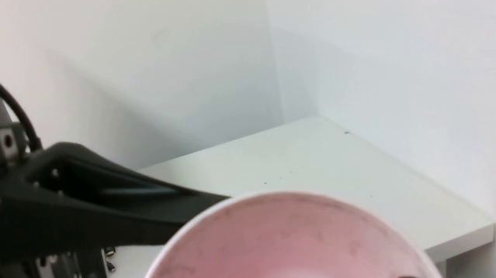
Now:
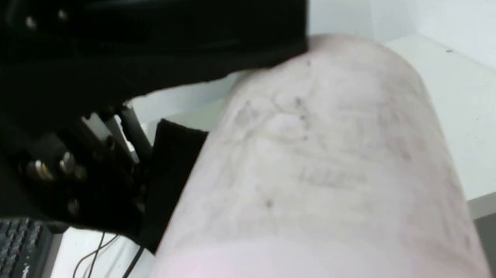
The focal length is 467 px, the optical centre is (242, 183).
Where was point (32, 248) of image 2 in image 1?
out of view
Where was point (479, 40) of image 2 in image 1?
[369, 125]
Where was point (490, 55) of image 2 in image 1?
[378, 138]
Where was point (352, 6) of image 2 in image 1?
[263, 88]
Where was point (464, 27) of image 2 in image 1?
[357, 113]
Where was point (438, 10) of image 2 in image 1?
[335, 97]
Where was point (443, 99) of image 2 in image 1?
[342, 176]
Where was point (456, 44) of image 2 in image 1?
[351, 127]
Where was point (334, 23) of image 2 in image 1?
[247, 102]
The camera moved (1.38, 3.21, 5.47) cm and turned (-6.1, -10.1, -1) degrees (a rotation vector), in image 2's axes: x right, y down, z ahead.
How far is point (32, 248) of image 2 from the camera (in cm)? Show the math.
In image 1: out of view, so can't triangulate
Depth by eye ≈ 55.9 cm
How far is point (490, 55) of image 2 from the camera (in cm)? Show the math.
In image 1: (378, 138)
Lens distortion: small
With the camera's turn undone = (378, 138) rotated by (6.1, 10.1, 1) degrees = (478, 85)
Disparity in y = 85 - 55 = 30 px
Pixels from centre = 85 - 183 = -98 px
Depth = (focal length * move down - pixels from centre * move ahead) / disparity = (467 * 3.21 - (-98) * 5.47) / 30 = (1499.07 - (-536.06)) / 30 = 2035.13 / 30 = 67.8 cm
